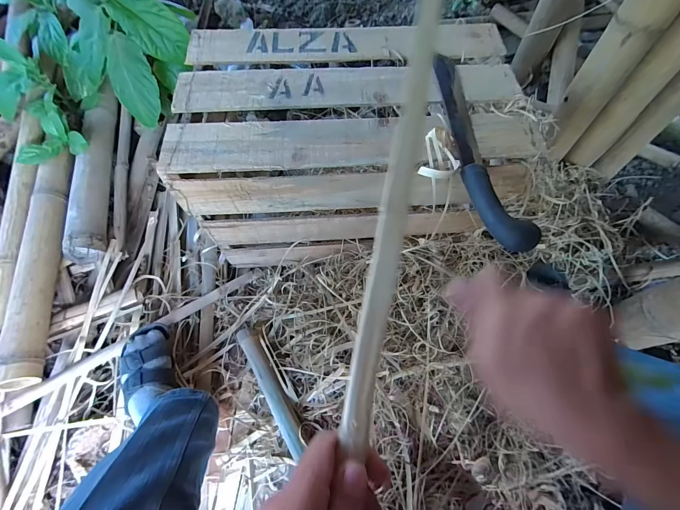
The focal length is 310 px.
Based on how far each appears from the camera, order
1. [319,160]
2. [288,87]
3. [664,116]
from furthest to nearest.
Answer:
[664,116] → [288,87] → [319,160]

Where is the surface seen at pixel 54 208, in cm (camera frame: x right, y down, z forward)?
(-66.8, -10.9, 72.5)

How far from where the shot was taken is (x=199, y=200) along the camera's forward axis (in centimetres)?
52.1

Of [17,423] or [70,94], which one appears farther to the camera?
[70,94]

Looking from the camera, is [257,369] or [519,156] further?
[257,369]

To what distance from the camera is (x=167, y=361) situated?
639 mm

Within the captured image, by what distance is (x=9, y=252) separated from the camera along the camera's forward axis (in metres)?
0.683

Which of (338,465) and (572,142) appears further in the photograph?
(572,142)

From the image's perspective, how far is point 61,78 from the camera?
34.49 inches

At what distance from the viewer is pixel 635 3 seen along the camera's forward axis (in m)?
0.514

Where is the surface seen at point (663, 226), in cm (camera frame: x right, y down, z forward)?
(76.8, -6.9, 73.6)

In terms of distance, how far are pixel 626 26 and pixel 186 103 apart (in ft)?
2.489

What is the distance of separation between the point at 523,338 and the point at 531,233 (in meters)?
0.249

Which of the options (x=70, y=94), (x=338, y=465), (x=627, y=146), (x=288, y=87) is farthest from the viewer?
(x=70, y=94)

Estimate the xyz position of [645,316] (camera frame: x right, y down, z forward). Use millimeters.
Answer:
(560, 113, 568)

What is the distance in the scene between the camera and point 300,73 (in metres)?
0.538

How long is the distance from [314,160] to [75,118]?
34.39 inches

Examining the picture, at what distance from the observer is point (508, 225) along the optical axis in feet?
1.333

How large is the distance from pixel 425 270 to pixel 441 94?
0.333m

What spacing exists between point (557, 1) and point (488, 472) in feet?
3.953

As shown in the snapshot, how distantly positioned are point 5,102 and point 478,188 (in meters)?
1.129

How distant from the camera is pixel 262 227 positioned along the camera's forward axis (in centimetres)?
60.1

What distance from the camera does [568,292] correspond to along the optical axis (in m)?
0.618
